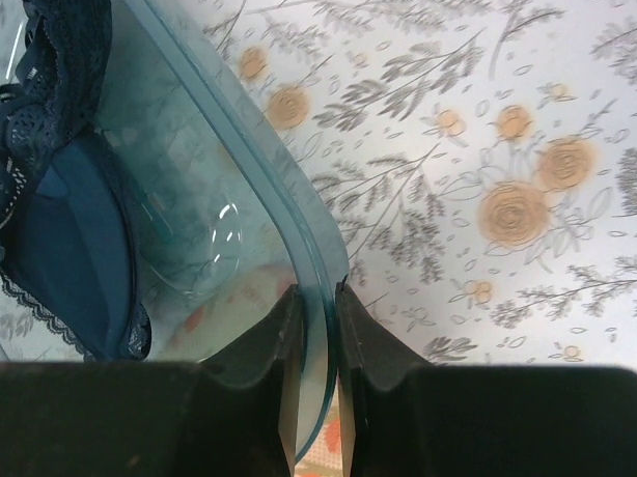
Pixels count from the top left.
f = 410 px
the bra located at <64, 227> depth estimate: 24.0 centimetres
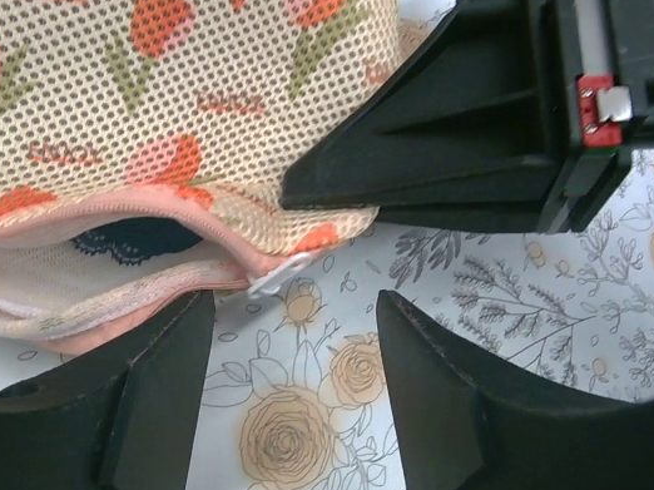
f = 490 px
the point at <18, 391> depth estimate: 7.0 centimetres
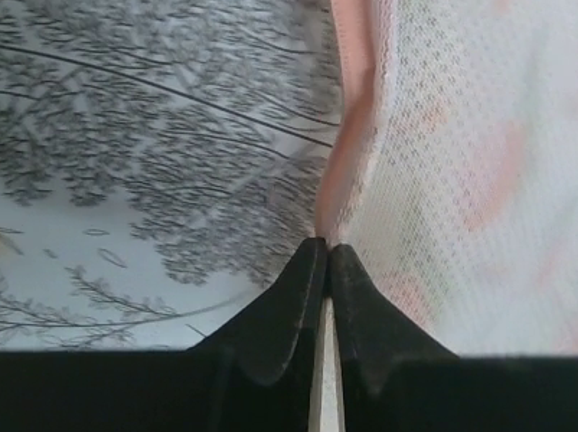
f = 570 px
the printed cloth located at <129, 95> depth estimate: 14.1 centimetres
